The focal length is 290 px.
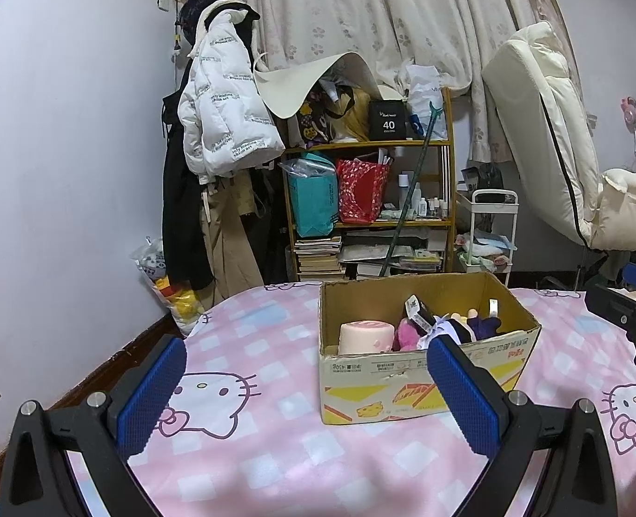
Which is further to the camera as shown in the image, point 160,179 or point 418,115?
point 160,179

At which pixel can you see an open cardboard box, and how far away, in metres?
(372, 376), 0.243 metres

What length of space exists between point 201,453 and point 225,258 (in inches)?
38.78

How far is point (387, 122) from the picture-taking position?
100.3cm

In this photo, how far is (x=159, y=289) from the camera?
103.5cm

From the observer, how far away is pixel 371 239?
121.2cm

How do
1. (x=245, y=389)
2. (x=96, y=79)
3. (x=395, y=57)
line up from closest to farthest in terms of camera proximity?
(x=245, y=389) → (x=96, y=79) → (x=395, y=57)

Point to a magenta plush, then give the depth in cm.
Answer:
[407, 332], 33.5 cm

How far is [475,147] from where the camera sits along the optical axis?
1.085m

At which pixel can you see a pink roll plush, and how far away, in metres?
(364, 337), 0.314 metres

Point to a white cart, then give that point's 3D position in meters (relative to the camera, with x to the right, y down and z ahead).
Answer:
(490, 234), at (0.735, -0.099, 1.058)

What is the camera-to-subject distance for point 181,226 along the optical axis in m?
1.000

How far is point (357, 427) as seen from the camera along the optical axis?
0.905ft

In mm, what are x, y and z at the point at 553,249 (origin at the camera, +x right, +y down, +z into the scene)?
(1318, -42, 1200)

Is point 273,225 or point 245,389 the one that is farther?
point 273,225

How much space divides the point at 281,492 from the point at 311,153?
42.96 inches

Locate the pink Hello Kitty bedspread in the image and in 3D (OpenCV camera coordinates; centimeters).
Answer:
(264, 457), at (-5.3, 20.6, 24.1)

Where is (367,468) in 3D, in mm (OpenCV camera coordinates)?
(51, 207, 225)

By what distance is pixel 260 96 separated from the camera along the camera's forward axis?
85.7cm

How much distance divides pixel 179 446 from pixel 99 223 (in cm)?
98.2

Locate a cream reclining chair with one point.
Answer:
(558,137)

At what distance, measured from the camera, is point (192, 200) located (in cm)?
100.5

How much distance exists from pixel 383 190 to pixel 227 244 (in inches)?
26.93
